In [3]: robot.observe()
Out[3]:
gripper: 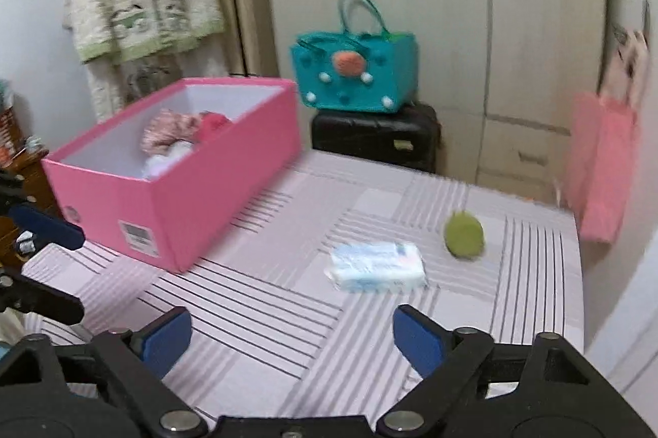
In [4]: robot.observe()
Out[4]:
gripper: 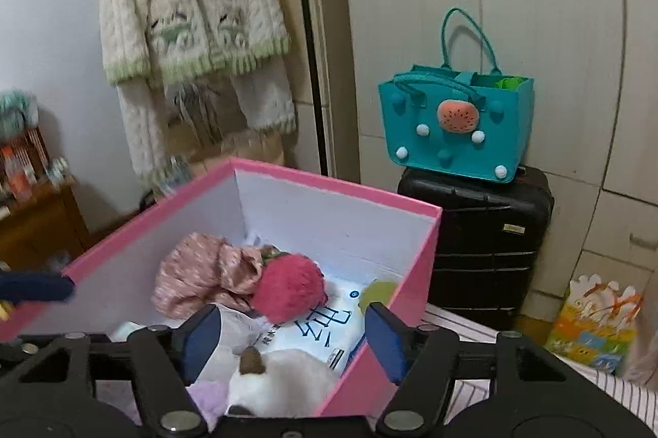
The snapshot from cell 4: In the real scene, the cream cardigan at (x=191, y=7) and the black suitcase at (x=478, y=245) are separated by 92.7cm, point to point.
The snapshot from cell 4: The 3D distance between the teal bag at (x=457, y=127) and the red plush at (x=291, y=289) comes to 55.3cm.
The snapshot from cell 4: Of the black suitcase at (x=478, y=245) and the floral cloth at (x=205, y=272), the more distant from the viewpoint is the black suitcase.
